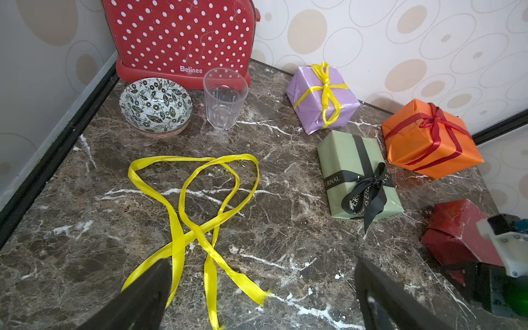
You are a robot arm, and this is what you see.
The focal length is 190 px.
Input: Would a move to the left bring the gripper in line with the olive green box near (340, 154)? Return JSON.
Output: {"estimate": false}
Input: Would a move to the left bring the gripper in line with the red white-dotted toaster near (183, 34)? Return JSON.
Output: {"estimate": true}
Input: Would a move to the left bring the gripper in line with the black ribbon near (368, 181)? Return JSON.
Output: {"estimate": false}
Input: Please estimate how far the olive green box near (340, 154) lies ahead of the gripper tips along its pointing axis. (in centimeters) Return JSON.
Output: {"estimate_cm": 29.7}
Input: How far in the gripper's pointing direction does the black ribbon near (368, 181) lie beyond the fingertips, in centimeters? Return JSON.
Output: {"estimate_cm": 24.7}
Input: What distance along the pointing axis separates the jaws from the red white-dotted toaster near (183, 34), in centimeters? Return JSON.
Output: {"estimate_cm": 32.5}
